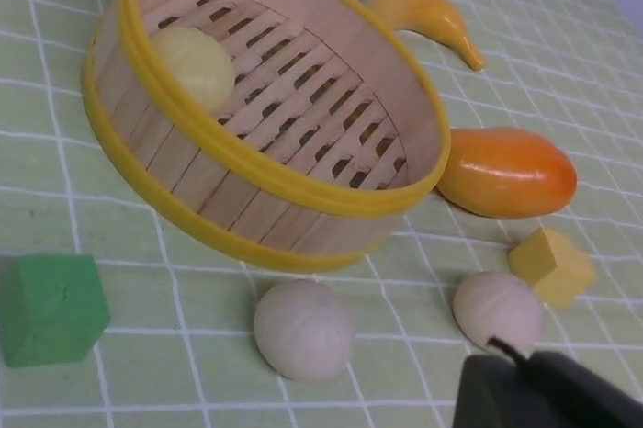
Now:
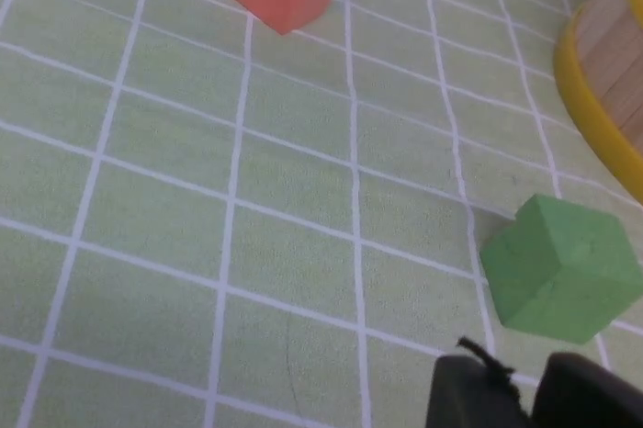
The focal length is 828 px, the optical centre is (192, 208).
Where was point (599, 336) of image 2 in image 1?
[96, 348]
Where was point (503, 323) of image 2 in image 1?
[8, 364]
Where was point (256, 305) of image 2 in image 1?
out of view
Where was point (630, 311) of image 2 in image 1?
[127, 315]
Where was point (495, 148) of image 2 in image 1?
[16, 185]
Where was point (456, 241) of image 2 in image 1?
out of view
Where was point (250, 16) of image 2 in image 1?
out of view
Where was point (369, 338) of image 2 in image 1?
out of view
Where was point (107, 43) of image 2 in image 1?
out of view
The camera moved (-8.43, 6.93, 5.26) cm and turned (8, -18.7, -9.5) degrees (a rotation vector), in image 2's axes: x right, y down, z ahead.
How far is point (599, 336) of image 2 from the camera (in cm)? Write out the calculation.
Match in image 1: (96, 348)
Lens distortion: small
Corrected for the turn = (96, 348) rotated by (-8, 18.7, 9.5) degrees = (337, 478)
Disparity in x = 337 - 599 = -262 px
Pixels from centre = 337 - 192 = 145 px
Depth = (focal length × move right - pixels from centre × move ahead) / disparity = (828 × (-8.43) - 145 × 5.26) / (-262) = (-6980.04 - 762.7) / (-262) = -7742.74 / (-262) = 29.6 cm
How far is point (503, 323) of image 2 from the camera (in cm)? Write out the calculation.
Match in image 1: (8, 364)
Lens distortion: small
Corrected for the turn = (8, 364) rotated by (-8, 18.7, 9.5) degrees = (246, 472)
Disparity in x = 246 - 503 = -257 px
Pixels from centre = 246 - 192 = 54 px
Depth = (focal length × move right - pixels from centre × move ahead) / disparity = (828 × (-8.43) - 54 × 5.26) / (-257) = (-6980.04 - 284.04) / (-257) = -7264.08 / (-257) = 28.3 cm
